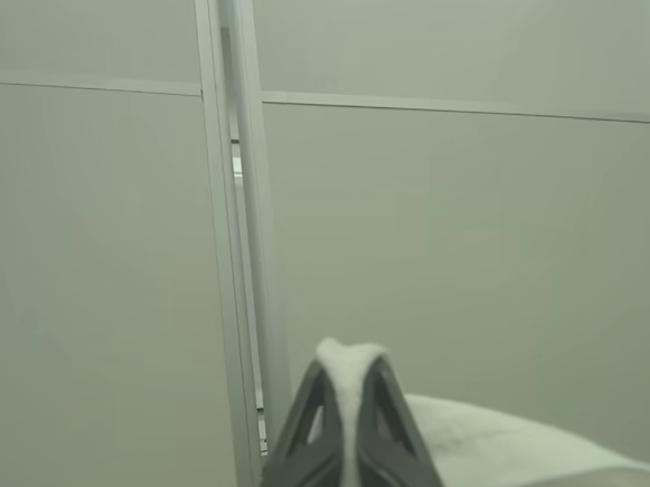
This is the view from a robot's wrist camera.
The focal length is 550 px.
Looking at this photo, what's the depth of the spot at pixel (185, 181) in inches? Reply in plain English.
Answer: About 28.6 inches.
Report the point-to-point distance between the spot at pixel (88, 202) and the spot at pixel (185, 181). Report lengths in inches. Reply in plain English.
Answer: 4.6 inches
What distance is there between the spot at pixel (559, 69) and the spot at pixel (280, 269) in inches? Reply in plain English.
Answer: The distance is about 22.0 inches.
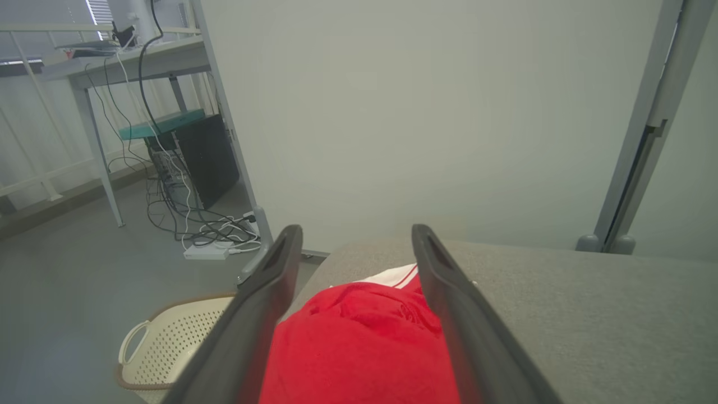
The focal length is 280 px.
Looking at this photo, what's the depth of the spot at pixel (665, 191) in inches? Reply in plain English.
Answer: About 21.4 inches.
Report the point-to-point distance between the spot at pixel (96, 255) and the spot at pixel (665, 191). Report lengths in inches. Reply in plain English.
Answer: 84.3 inches
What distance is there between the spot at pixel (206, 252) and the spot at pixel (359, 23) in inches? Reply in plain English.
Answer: The distance is about 42.3 inches.
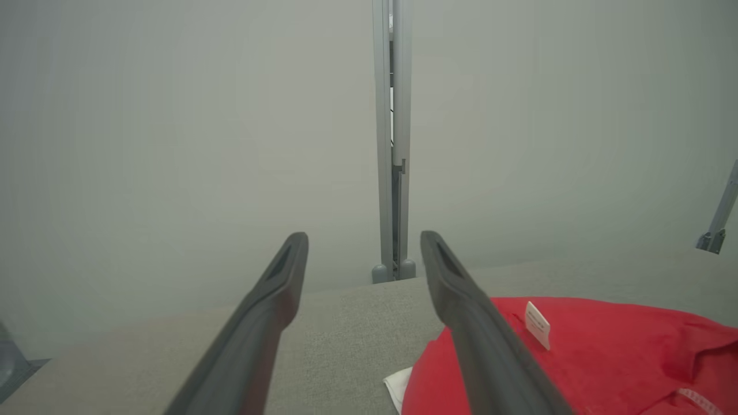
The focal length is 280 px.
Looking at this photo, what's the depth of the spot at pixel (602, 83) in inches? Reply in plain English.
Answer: About 24.8 inches.
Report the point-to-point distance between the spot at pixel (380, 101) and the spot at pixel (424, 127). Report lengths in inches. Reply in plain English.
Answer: 4.5 inches
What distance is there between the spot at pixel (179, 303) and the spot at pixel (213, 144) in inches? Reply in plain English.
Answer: The distance is about 15.9 inches.
